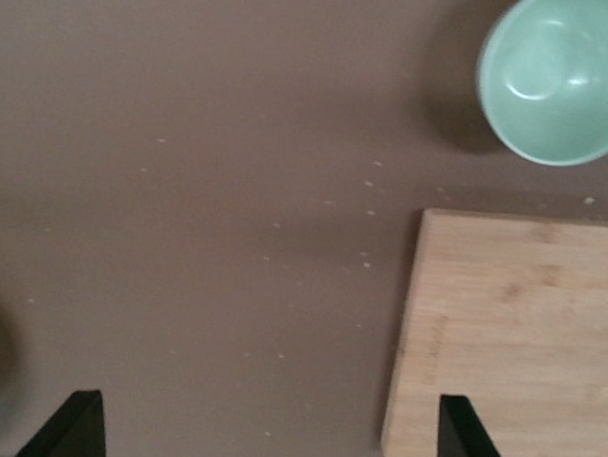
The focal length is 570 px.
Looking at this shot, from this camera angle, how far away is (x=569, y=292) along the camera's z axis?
1.521 ft

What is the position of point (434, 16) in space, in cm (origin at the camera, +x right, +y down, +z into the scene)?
(9.2, -14.9, 38.9)

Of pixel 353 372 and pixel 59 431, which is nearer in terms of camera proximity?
pixel 59 431

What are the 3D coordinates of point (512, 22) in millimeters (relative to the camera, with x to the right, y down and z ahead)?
(135, -134, 358)

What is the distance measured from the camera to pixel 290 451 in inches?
20.77

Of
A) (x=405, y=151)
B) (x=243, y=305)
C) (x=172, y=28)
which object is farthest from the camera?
(x=243, y=305)

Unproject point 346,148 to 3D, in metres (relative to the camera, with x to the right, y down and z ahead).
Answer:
(0.032, -0.060, 0.422)

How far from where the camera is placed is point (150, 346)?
47.8 cm

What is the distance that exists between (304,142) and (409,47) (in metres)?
0.10

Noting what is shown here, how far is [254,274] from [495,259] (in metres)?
0.19

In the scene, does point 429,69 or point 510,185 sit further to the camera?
point 510,185

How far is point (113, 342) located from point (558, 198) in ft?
1.25

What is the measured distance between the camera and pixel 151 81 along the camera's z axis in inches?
15.63

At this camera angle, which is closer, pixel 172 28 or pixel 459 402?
pixel 459 402

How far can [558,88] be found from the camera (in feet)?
1.31

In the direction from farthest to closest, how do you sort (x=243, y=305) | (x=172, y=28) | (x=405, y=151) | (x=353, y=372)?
(x=353, y=372), (x=243, y=305), (x=405, y=151), (x=172, y=28)

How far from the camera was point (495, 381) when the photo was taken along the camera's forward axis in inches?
19.46

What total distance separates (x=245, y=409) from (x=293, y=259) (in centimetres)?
15.0

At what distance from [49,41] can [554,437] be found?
0.53 m

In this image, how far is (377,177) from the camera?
0.43m

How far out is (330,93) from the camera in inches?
15.99

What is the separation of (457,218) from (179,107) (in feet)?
0.74

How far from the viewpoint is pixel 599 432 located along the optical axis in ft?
1.71
